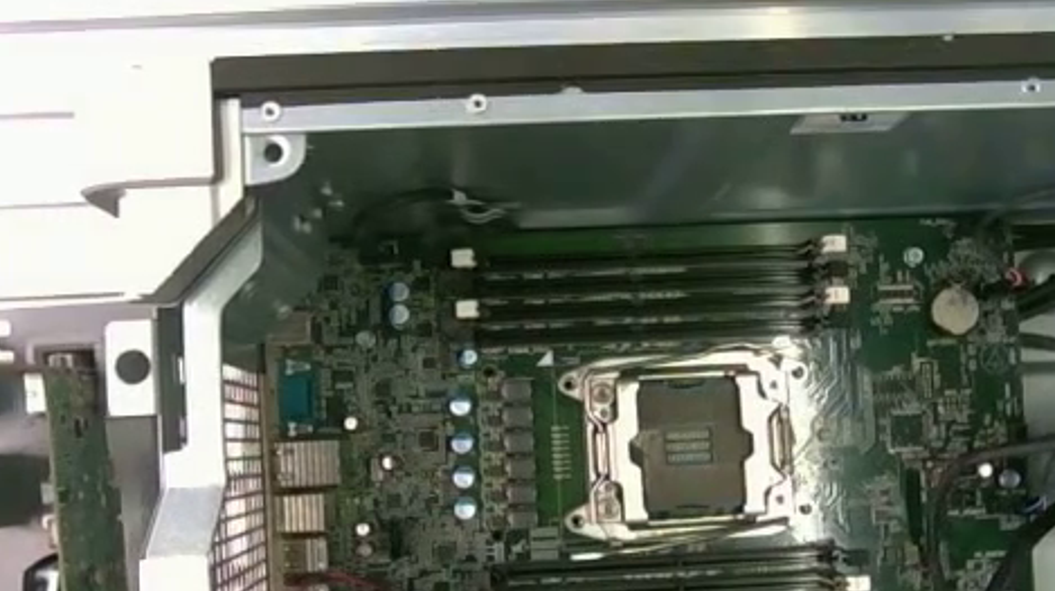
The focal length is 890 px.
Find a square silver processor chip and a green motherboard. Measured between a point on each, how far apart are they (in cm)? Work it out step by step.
Square silver processor chip: pixel (689, 432), depth ≈ 36.0 cm
Green motherboard: pixel (615, 466), depth ≈ 35.6 cm
Difference in the image plane ≈ 3.4 cm
Depth difference = 36.0 − 35.6 = 0.4 cm
Total distance = √(difference in the image plane² + depth difference²) = √(3.4² + 0.4²) = 3.4 cm
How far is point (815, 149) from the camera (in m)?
0.275
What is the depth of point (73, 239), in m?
0.377
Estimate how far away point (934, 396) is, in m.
0.366
